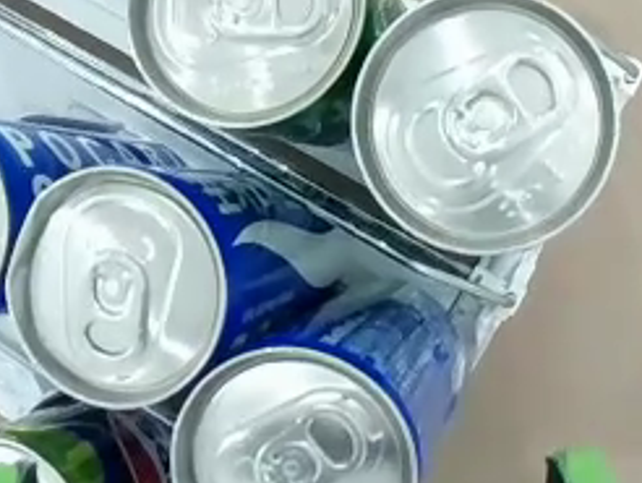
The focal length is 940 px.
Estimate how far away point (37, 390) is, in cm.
34.8
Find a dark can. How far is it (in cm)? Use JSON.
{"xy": [103, 463], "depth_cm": 23.5}
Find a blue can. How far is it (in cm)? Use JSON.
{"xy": [301, 450], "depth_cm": 18.6}
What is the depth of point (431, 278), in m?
0.310
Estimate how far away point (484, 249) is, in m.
0.178
